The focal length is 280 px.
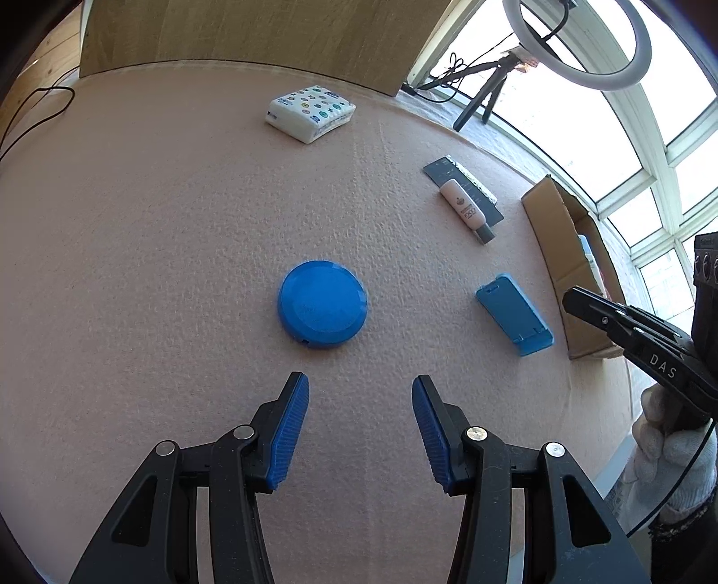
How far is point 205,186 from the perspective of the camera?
0.516 feet

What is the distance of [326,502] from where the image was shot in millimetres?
119

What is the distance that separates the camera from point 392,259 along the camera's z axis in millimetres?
195

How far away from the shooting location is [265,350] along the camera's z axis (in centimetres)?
13.8

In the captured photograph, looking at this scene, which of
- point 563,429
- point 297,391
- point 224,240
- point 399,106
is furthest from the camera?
point 399,106

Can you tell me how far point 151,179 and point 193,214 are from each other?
0.06 meters

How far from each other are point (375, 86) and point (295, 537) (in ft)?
1.63

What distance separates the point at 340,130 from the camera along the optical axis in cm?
23.7

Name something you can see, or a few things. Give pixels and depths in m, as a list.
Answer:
- blue phone stand (514, 313): 0.203 m
- cardboard box (566, 252): 0.273 m
- round blue lid (322, 304): 0.147 m

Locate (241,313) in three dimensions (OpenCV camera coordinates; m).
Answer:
(-0.065, 0.004, 0.140)

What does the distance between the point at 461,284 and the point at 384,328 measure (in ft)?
0.29

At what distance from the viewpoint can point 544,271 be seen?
0.973 feet

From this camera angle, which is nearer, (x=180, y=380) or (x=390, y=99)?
(x=180, y=380)

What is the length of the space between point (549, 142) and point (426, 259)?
2.353 ft

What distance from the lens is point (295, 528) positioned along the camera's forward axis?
0.11 m

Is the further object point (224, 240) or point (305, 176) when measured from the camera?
point (305, 176)

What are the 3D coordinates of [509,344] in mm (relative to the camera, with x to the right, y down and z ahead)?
(130, 33, 215)

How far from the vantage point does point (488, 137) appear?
1.414 ft
